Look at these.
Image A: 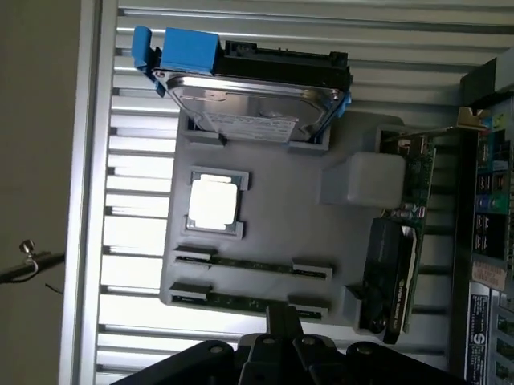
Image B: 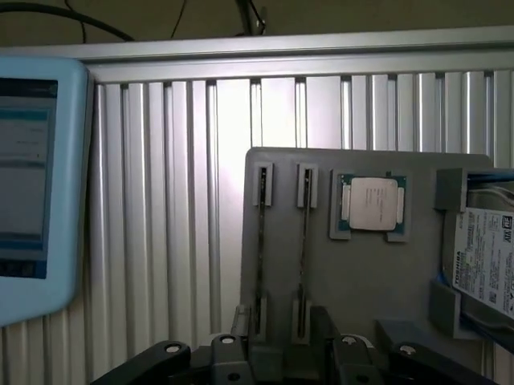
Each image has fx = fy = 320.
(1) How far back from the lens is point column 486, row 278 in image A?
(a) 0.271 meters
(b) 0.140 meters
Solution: (a)
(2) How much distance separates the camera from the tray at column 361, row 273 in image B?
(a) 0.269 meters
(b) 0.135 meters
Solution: (a)
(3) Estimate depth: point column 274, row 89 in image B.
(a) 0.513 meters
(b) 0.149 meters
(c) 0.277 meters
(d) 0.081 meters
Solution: (c)
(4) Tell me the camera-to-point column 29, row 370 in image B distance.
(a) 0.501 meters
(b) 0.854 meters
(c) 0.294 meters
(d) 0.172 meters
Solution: (c)
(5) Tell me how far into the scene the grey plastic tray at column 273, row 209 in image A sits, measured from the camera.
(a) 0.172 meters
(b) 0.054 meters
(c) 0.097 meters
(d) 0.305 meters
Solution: (d)
